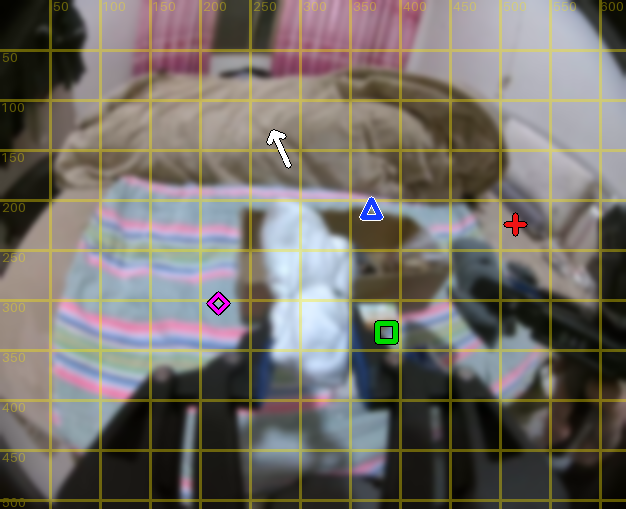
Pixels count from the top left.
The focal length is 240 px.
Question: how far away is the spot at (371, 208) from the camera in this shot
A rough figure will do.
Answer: 45cm

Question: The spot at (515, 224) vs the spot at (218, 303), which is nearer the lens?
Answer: The spot at (218, 303)

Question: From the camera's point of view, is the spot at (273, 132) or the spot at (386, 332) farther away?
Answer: The spot at (273, 132)

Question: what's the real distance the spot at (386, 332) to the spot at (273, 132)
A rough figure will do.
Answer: 40cm

